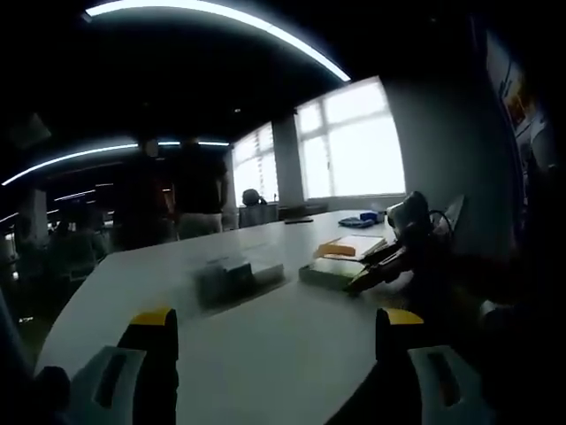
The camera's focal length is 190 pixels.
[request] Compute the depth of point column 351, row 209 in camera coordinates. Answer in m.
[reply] 2.690 meters
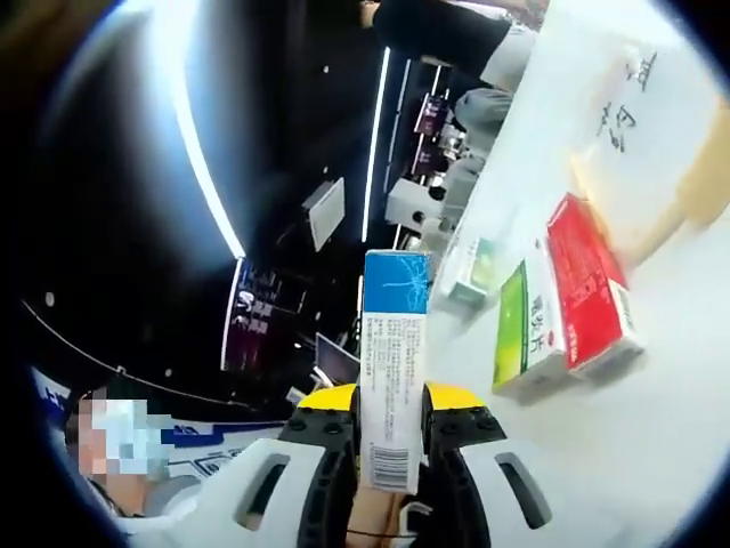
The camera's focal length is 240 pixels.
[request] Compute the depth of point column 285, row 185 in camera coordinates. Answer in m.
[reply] 2.715 meters
